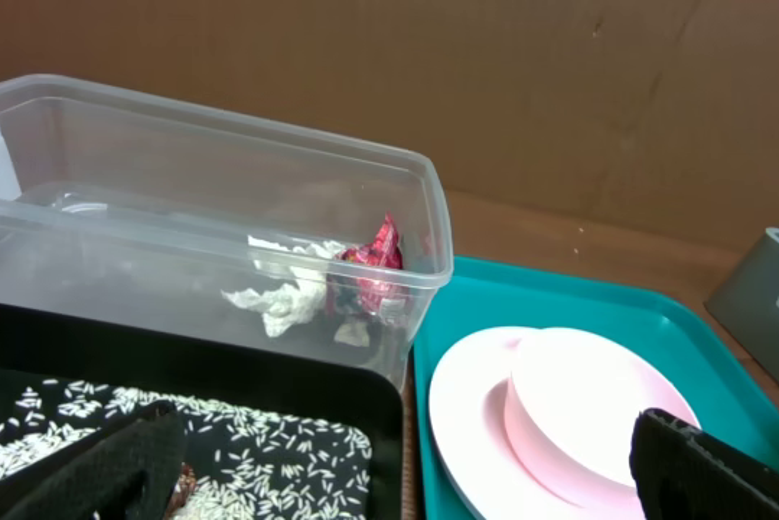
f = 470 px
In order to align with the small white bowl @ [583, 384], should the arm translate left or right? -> The lateral correction needed for the small white bowl @ [583, 384] is to the right.
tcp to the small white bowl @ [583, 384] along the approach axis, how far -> Along the gripper's pointing direction, the small white bowl @ [583, 384] lies ahead of the fingertips by 0.166 meters.
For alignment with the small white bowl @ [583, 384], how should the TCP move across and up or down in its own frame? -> In gripper coordinates, pointing the fingers straight at the small white bowl @ [583, 384] calls for a shift of 0.113 meters right and 0.133 meters down.
